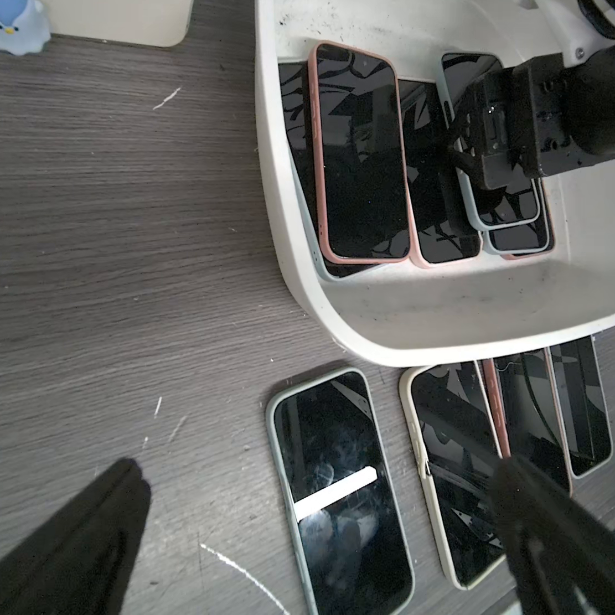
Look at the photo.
[request] Which sits nearest the claw tips: the top phone at (360,159) or the laid-out phone at (345,521)? Reply in plain English.
[reply] Should be the laid-out phone.
